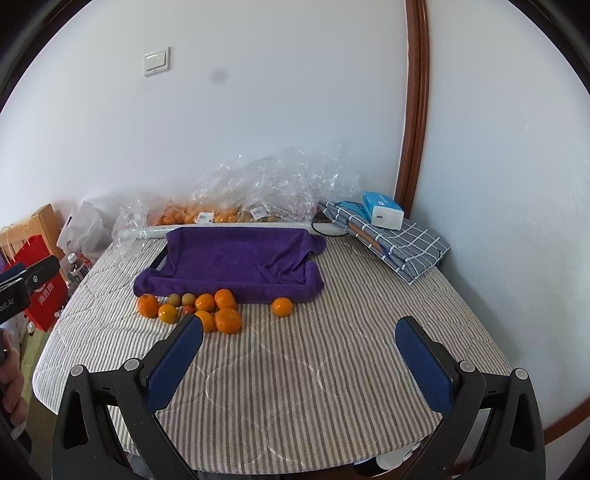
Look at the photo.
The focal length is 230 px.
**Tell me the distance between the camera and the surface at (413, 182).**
68.3 centimeters

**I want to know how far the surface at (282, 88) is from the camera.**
52.6 centimeters

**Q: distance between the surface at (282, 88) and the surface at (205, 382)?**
70.1 centimeters

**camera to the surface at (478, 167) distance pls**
39.5 centimeters

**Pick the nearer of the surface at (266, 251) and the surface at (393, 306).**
the surface at (393, 306)

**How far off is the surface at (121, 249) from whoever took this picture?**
44.5 centimeters

